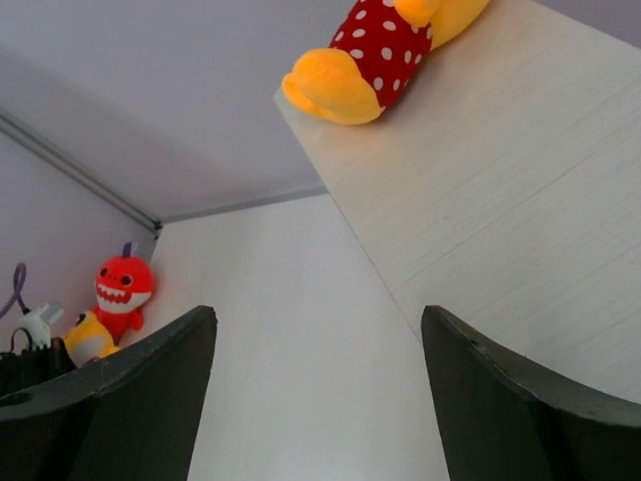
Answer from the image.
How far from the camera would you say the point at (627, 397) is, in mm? Roughly 176mm from the viewpoint.
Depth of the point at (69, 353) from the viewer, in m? Roughly 0.769m from the viewpoint.
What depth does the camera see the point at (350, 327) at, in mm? Looks like 668mm.
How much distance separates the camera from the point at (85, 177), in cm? About 97.7cm from the camera.
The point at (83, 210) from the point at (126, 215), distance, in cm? 10.2cm or so.
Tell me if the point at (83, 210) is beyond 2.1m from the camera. no
